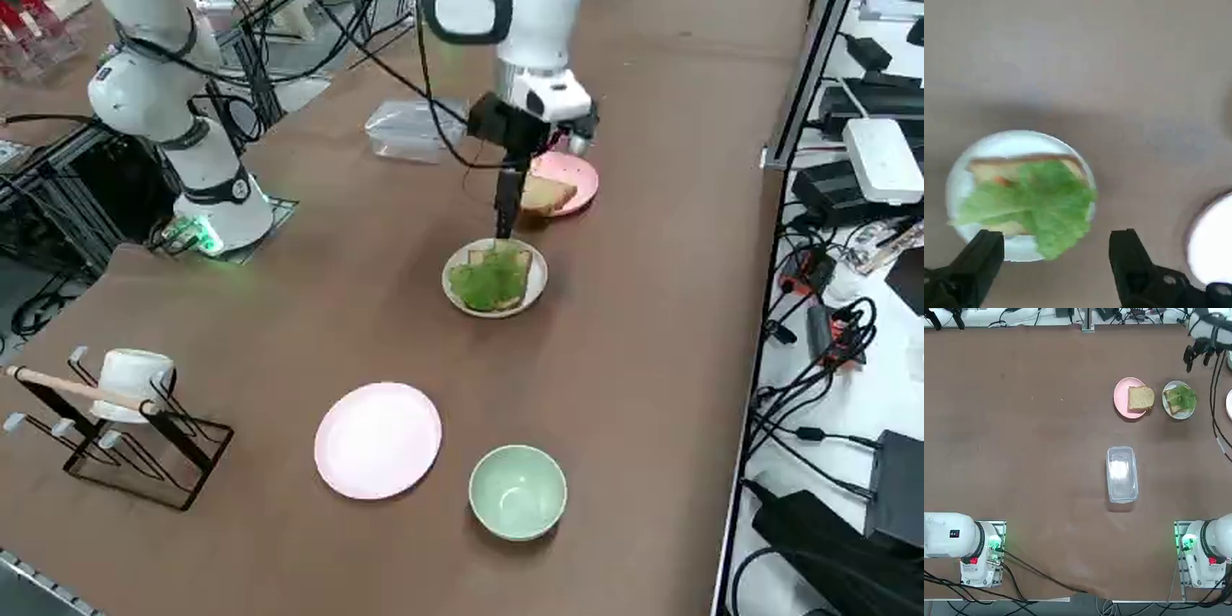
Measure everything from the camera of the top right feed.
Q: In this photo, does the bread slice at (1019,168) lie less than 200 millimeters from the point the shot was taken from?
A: no
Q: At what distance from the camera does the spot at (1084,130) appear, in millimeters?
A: 327 millimeters
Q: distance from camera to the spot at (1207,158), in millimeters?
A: 366 millimeters
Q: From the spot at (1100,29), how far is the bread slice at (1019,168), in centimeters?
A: 19 centimeters
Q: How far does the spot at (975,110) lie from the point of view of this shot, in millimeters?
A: 300 millimeters
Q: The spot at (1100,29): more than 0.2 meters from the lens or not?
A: yes
